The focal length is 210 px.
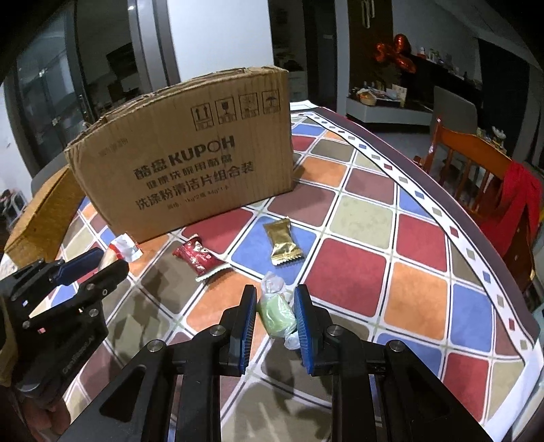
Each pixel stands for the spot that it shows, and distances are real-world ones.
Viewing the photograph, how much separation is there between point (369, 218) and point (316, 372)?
198 mm

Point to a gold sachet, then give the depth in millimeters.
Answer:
[282,243], 195 millimeters

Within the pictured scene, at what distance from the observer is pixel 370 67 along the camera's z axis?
1.653 m

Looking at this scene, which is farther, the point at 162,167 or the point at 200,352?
the point at 162,167

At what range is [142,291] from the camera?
180mm

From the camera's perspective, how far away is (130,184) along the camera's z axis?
16.6 centimetres

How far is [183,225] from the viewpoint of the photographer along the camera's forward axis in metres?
0.234

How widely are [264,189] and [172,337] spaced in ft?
0.605

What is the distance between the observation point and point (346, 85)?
1.883m

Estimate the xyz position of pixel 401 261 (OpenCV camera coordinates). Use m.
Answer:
(0.125, 0.027, 0.181)

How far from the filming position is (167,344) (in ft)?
0.475

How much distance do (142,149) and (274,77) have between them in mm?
134

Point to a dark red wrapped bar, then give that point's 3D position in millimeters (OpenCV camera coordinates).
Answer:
(199, 257), at (-69, 21, 183)

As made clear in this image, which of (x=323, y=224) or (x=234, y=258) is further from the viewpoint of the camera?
(x=323, y=224)

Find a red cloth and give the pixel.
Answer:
[517,204]

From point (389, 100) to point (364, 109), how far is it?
0.370 meters

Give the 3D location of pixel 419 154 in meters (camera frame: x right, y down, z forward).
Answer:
(1.531, -0.842, 1.724)

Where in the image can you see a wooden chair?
(473, 160)

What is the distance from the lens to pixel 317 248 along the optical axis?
201mm

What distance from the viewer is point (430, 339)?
0.412 ft

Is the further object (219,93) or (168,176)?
(168,176)
